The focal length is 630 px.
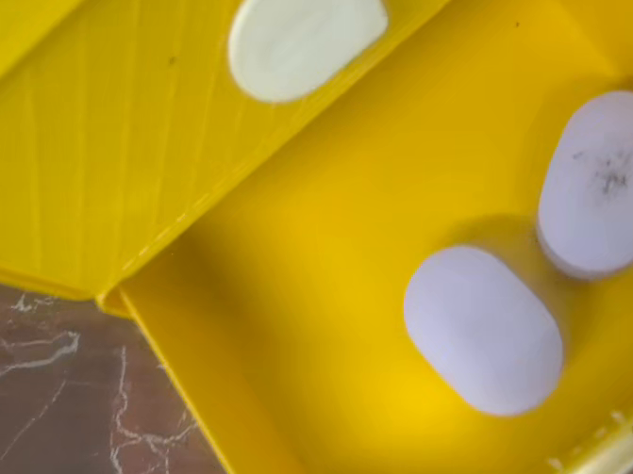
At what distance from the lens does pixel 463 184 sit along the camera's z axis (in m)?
0.244

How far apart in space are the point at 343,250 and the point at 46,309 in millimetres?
227

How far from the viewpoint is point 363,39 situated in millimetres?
167

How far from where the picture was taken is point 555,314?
222 mm

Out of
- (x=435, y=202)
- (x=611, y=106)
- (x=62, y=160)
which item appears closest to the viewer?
(x=62, y=160)

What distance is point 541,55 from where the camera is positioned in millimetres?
245

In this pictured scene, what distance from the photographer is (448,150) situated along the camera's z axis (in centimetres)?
24.8

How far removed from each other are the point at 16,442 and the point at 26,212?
0.273 metres

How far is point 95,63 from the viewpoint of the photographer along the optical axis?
0.143 meters

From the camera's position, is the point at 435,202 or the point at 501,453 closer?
the point at 501,453

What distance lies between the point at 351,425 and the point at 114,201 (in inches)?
4.61

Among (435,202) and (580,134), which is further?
(435,202)

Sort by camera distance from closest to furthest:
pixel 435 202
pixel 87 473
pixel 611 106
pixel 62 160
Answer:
pixel 62 160
pixel 611 106
pixel 435 202
pixel 87 473

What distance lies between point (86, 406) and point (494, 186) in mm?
262

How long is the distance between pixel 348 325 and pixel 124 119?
4.70 inches

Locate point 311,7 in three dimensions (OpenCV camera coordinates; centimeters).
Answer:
(0.0, -4.7, 15.3)

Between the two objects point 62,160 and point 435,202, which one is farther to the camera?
point 435,202

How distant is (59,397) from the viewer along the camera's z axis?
38.2cm

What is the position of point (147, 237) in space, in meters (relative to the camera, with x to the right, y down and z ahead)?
(-0.046, 0.001, 0.188)

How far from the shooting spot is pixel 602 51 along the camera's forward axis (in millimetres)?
235

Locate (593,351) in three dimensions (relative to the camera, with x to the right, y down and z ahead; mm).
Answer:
(100, 38, 215)

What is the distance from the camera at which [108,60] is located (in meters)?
0.145

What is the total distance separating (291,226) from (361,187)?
3.2 cm
